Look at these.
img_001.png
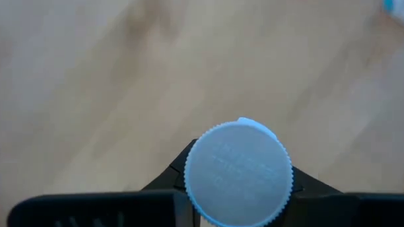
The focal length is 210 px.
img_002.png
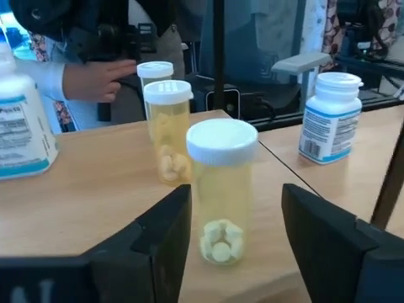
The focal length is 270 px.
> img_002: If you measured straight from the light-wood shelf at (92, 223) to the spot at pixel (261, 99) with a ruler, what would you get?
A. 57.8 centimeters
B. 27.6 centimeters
B
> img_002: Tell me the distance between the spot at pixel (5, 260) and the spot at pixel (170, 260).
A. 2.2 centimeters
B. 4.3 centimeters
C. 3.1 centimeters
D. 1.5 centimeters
B
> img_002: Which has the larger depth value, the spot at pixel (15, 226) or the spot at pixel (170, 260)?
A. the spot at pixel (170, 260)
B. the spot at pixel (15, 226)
B
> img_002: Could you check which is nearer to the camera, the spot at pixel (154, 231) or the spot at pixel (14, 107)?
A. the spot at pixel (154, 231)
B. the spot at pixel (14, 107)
A
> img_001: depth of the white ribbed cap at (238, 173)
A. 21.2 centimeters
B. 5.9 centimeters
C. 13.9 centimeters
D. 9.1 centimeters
B
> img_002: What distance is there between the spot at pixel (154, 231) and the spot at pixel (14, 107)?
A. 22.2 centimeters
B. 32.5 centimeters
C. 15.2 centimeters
C
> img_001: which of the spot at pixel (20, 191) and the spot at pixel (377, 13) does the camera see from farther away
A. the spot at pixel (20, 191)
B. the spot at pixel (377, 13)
A
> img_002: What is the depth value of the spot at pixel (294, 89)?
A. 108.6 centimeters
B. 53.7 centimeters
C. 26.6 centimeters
A
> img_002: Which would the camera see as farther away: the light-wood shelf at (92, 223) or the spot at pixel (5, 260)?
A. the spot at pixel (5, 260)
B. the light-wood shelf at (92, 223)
B
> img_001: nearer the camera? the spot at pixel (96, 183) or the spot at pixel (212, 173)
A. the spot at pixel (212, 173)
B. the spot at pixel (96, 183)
A
